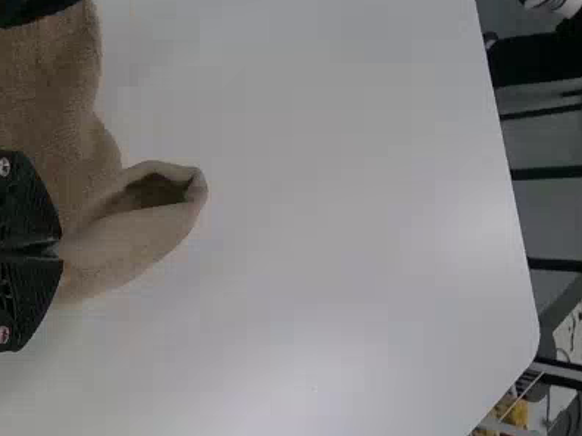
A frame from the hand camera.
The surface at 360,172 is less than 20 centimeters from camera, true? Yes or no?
no
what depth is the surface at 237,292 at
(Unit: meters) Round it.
0.43
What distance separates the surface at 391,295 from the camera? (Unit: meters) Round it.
0.54
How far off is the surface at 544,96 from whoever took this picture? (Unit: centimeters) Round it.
249
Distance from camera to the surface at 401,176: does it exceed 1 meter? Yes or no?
no
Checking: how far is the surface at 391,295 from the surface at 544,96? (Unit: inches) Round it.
89
